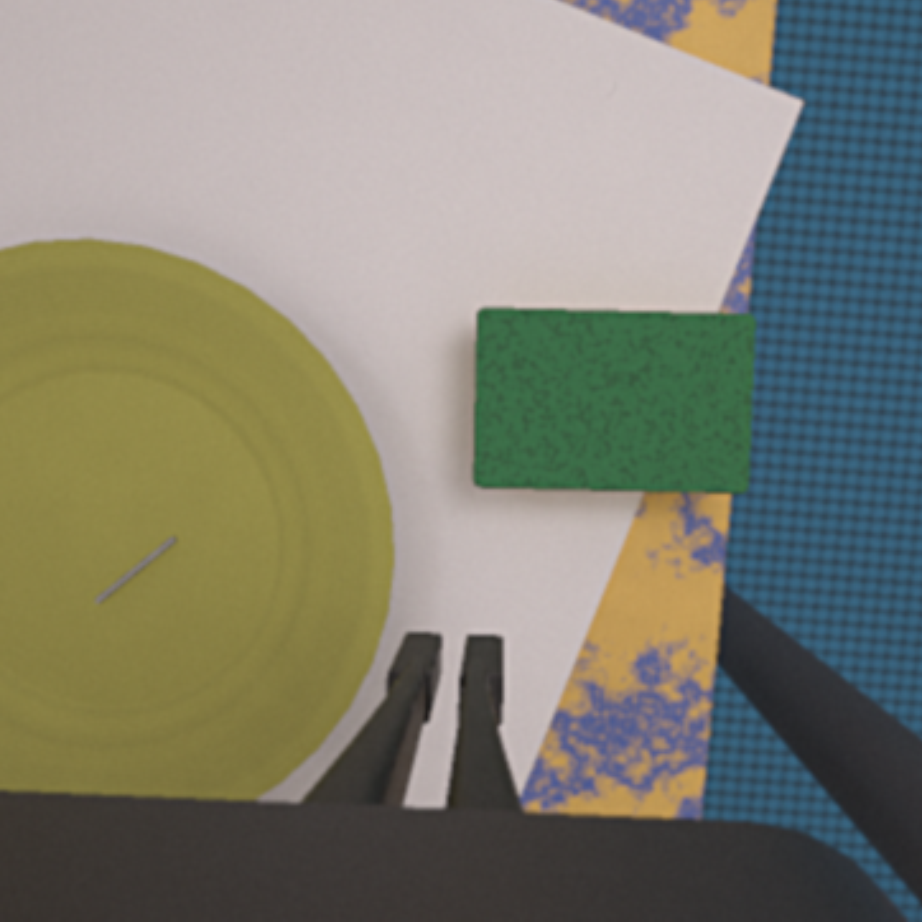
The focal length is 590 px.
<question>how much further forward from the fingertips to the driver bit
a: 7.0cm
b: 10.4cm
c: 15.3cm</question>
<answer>b</answer>
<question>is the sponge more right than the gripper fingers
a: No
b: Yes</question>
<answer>b</answer>
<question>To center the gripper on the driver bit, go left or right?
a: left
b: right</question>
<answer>a</answer>
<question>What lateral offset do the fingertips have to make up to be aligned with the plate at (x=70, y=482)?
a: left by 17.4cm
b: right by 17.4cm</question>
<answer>a</answer>
